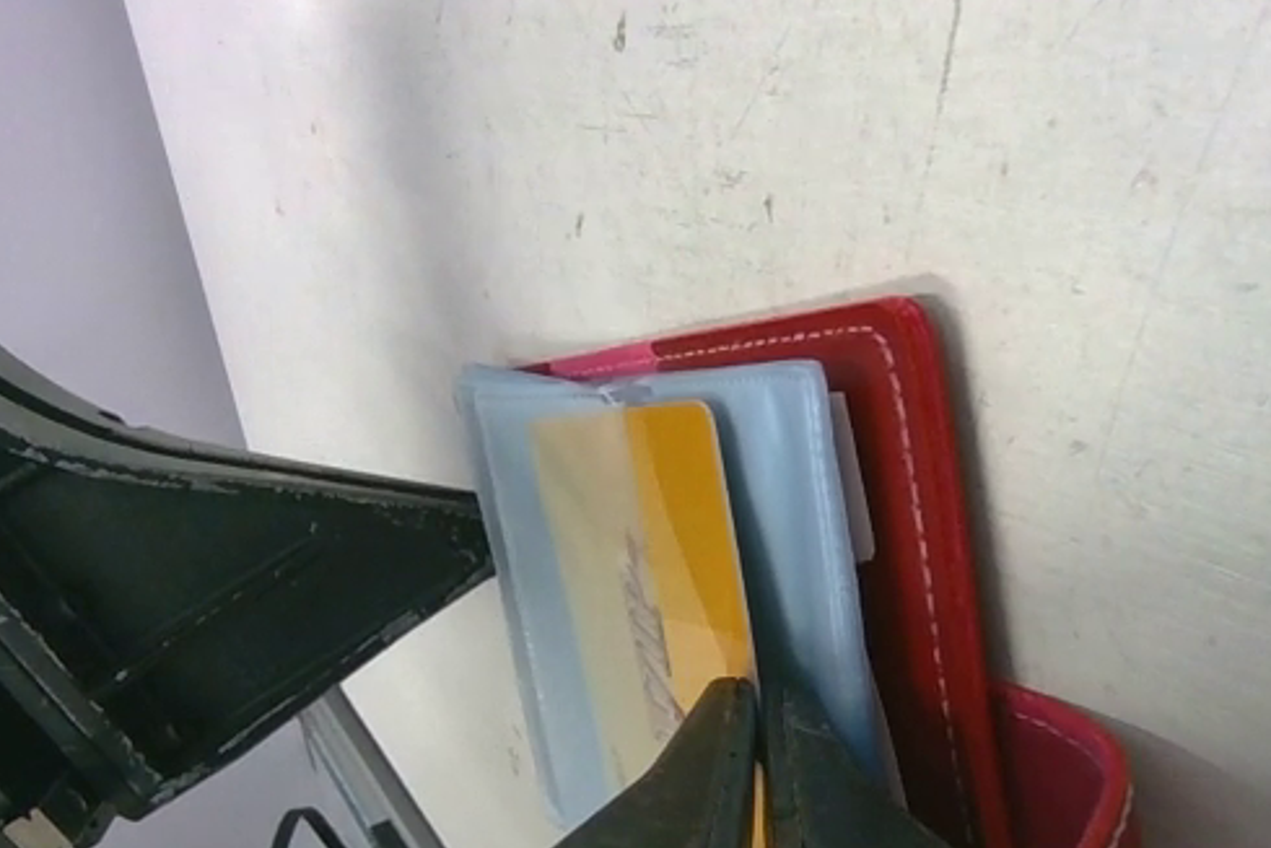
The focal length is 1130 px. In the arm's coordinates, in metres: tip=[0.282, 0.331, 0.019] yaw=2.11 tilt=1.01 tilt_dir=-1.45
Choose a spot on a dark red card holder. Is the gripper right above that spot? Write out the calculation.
Dark red card holder: at (1005, 755)
Going straight down, the gripper lands at: (823, 681)
Error right in the picture ≈ 0.035 m
Error up in the picture ≈ 0.013 m, ignoring height (the point only appears below the landing spot because of the viewpoint)
Picture right, in the arm's axes = (cos(yaw), sin(yaw)) = (cos(2.11), sin(2.11)) = (-0.513, 0.858)
Picture up, in the arm's axes = (-sin(yaw), cos(yaw)) = (-0.858, -0.513)
Move = error right · picture right + error up · picture up = 0.035 · (-0.513, 0.858) + 0.013 · (-0.858, -0.513) = (-0.029, 0.023) m
Target = tip + move = (0.282, 0.331) + (-0.029, 0.023) = (0.253, 0.354) m
Distance to move = √((-0.029)² + 0.023²) = 0.037 m
Lined up (within 0.02 m)? 0.037 ≥ 0.02, so no
